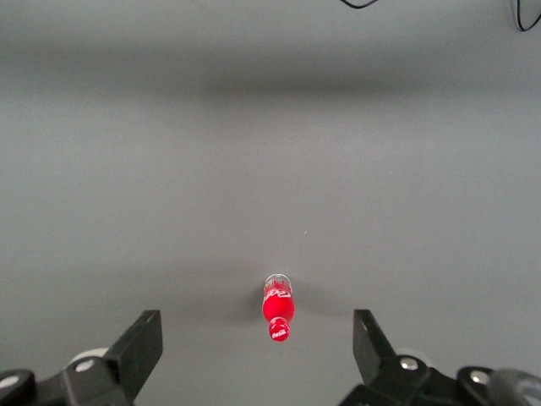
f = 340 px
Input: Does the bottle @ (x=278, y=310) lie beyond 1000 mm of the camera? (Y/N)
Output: N.
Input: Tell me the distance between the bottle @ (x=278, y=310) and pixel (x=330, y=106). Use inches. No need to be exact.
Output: Best guess: 14 in.
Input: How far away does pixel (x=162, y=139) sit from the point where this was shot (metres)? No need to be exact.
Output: 0.61 m or so.
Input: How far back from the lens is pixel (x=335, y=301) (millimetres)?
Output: Pixel (x=335, y=301) sits about 641 mm away.
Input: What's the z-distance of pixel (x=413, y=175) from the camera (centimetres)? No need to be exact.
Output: Approximately 62 cm.
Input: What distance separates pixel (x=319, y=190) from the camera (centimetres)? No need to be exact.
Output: That's 62 cm.
